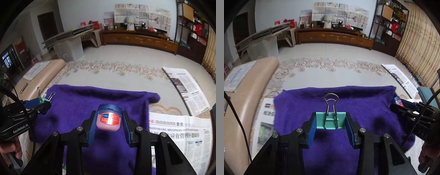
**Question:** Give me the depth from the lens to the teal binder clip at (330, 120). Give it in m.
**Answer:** The camera sees the teal binder clip at (330, 120) at a depth of 0.112 m.

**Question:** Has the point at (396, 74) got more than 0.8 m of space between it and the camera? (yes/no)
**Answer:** no

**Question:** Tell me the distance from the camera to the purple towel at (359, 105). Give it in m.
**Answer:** Measured from the camera, the purple towel at (359, 105) is 0.214 m away.

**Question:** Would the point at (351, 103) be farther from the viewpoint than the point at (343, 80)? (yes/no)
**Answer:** no

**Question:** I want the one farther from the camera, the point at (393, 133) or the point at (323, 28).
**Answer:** Between the point at (323, 28) and the point at (393, 133), the one that lies farther from the camera is the point at (323, 28).

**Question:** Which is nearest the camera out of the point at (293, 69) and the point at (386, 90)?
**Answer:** In this photo, of the point at (293, 69) and the point at (386, 90), the one closer to the camera is the point at (386, 90).

